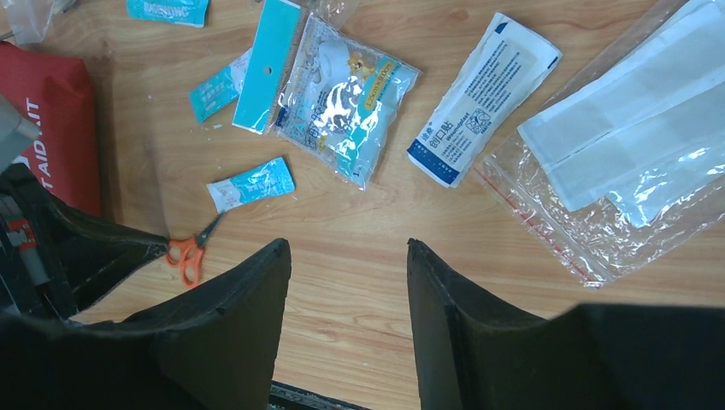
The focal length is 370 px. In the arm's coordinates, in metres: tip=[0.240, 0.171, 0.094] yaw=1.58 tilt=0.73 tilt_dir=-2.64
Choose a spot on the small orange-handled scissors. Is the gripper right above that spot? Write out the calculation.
Small orange-handled scissors: pixel (190, 247)
Spot straight below the gripper: (403, 202)
Gap right in the image: about -0.185 m
Gap up in the image: about -0.055 m
Image right, in the arm's axes = (cos(yaw), sin(yaw)) = (cos(1.58), sin(1.58)) = (-0.009, 1.000)
Image up, in the arm's axes = (-sin(yaw), cos(yaw)) = (-1.000, -0.009)
Move = gap right * image right + gap up * image up = -0.185 * (-0.009, 1.000) + (-0.055) * (-1.000, -0.009) = (0.057, -0.185) m
Target = tip + move = (0.240, 0.171) + (0.057, -0.185) = (0.297, -0.014) m
Length of the move = sqrt(0.057^2 + (-0.185)^2) = 0.194 m
Lined up (within 0.02 m)? 0.194 >= 0.02, so no
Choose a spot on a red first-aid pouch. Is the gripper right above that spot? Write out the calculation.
Red first-aid pouch: pixel (46, 84)
Spot straight below the gripper: (403, 202)
Gap right in the image: about -0.267 m
Gap up in the image: about 0.076 m
Image right, in the arm's axes = (cos(yaw), sin(yaw)) = (cos(1.58), sin(1.58)) = (-0.009, 1.000)
Image up, in the arm's axes = (-sin(yaw), cos(yaw)) = (-1.000, -0.009)
Move = gap right * image right + gap up * image up = -0.267 * (-0.009, 1.000) + 0.076 * (-1.000, -0.009) = (-0.074, -0.268) m
Target = tip + move = (0.240, 0.171) + (-0.074, -0.268) = (0.166, -0.097) m
Length of the move = sqrt((-0.074)^2 + (-0.268)^2) = 0.278 m
Lined up (within 0.02 m)? 0.278 >= 0.02, so no
